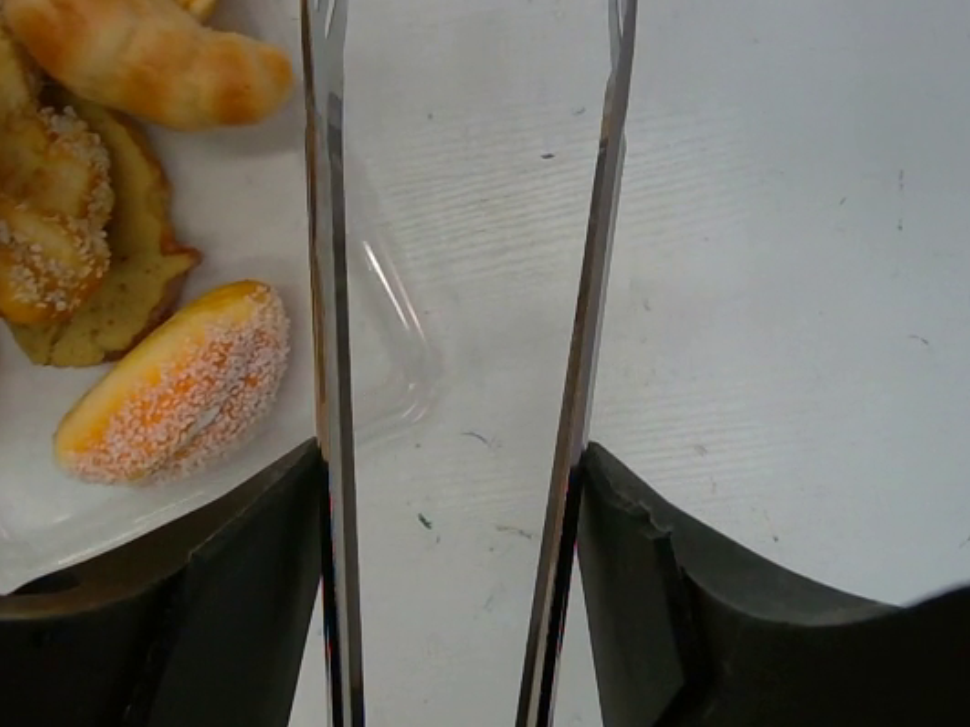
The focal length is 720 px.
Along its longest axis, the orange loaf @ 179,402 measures 10 cm.
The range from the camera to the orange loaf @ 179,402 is 26 cm.
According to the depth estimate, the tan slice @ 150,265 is 29 cm from the camera.
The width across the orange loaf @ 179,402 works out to 5 cm.
